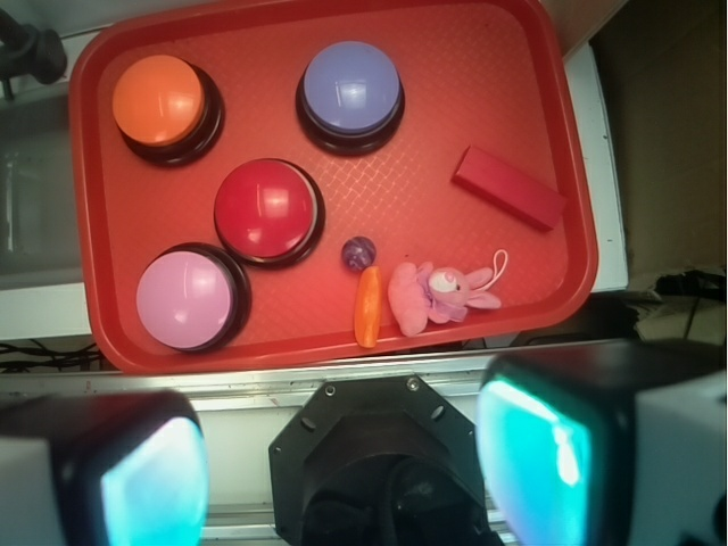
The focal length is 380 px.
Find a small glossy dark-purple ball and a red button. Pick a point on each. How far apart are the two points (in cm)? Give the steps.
Small glossy dark-purple ball: at (358, 251), depth ≈ 27.6 cm
Red button: at (266, 206), depth ≈ 26.3 cm
Difference across the image ≈ 7.2 cm
Depth difference = 27.6 − 26.3 = 1.3 cm
Straight-line distance = √(difference across the image² + depth difference²) = √(7.2² + 1.3²) = 7.3 cm
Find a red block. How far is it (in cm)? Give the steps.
Position in the image: (506, 187)
Edges: (460, 161), (560, 217)
Span in the image = √((560 − 460)² + (217 − 161)²) = 115 px
True span ≈ 9.2 cm
Distance from the camera = focal length × true span / span in the image = 380 × 9.2 / 115 = 30.4 cm
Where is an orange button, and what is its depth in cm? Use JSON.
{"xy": [163, 100], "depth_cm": 26.2}
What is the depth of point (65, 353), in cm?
29.5
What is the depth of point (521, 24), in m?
0.302
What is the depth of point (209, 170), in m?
0.297
